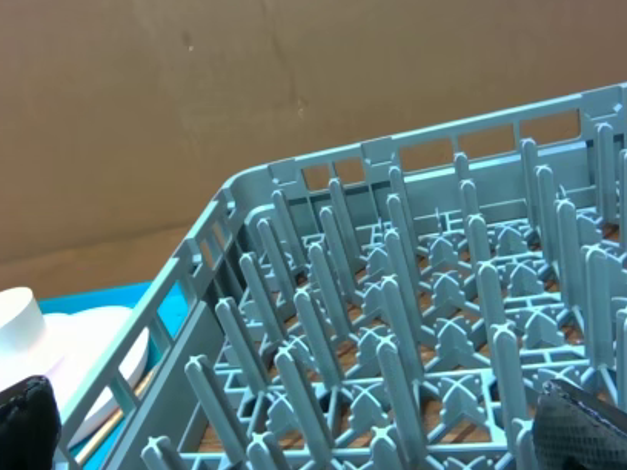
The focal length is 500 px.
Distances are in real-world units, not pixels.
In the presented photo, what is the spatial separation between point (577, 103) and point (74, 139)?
23.81 inches

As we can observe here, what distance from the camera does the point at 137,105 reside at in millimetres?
627

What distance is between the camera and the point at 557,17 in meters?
0.501

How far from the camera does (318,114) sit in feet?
1.943

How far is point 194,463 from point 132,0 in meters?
0.503

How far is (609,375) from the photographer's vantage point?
0.926ft

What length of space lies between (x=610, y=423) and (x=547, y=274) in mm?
333

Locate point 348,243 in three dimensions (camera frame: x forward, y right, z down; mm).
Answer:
(464, 31, 8)

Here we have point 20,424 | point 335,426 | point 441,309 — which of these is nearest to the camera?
point 20,424

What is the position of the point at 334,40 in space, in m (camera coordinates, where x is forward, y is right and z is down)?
(0.546, 0.022, -0.215)

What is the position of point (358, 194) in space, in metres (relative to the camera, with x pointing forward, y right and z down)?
(0.484, 0.043, -0.040)

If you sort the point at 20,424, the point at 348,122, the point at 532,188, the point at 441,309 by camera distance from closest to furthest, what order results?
the point at 20,424 → the point at 441,309 → the point at 532,188 → the point at 348,122

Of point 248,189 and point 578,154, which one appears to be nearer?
point 578,154

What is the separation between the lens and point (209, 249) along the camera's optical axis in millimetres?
429

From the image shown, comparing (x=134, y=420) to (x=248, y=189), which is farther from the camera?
(x=248, y=189)

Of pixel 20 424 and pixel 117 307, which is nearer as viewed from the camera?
pixel 20 424

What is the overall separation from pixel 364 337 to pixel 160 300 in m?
0.143

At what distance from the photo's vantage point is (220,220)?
451 mm

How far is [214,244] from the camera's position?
42.5cm

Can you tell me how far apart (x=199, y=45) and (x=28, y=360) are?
0.386 meters

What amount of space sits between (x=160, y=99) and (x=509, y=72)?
41.0cm

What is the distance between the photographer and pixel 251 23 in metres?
0.552

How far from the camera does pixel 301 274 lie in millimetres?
485
